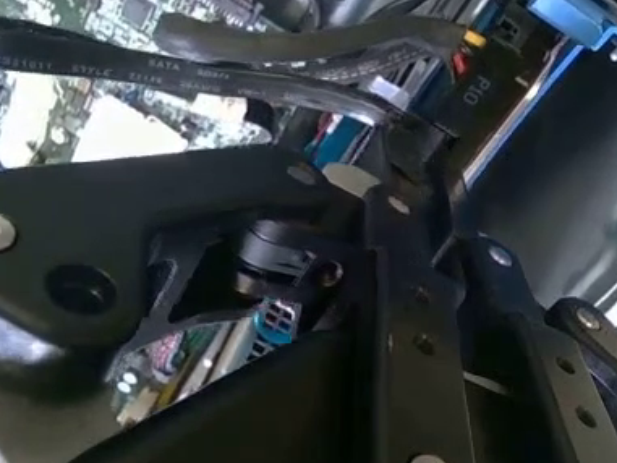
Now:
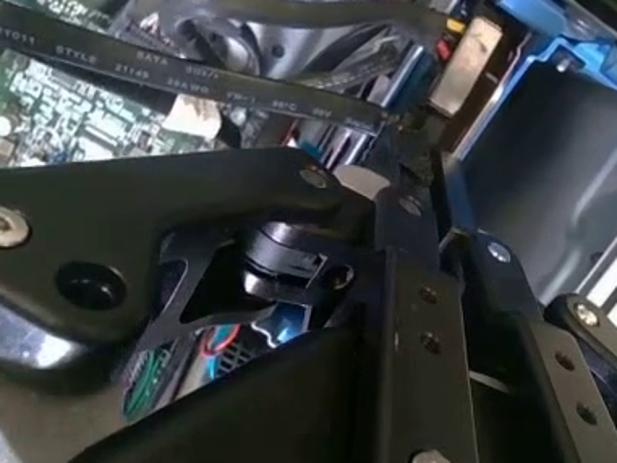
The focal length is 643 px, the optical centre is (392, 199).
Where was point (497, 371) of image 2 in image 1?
on the gripper
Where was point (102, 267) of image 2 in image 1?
on the gripper
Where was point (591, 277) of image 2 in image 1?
[616, 289]
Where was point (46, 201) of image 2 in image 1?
on the gripper
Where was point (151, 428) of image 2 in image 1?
on the gripper
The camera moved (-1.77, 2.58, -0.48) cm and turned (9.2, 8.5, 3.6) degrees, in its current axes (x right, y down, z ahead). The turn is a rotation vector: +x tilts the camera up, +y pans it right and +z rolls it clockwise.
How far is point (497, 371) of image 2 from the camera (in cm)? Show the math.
Match in image 1: it moves with the camera, so can't triangulate
Estimated depth ≈ 9.6 cm
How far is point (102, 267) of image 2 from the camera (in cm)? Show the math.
Match in image 1: it moves with the camera, so can't triangulate
Estimated depth ≈ 7.2 cm
